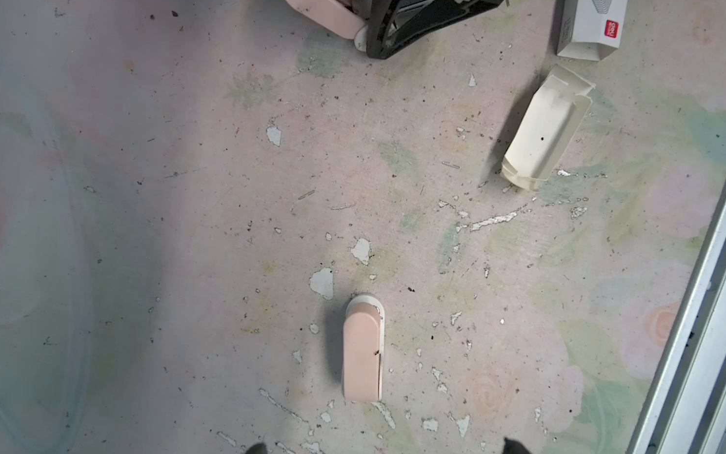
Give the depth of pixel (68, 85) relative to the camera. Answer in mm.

Its depth is about 244 mm.

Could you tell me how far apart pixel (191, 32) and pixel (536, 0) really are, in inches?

8.9 in or so.

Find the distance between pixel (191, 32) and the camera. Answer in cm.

The camera is 23.9 cm from pixel (191, 32).

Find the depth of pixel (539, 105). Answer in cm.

Somewhere near 20.7 cm.

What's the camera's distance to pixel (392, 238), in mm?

It's about 231 mm away.

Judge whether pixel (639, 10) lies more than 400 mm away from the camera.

no

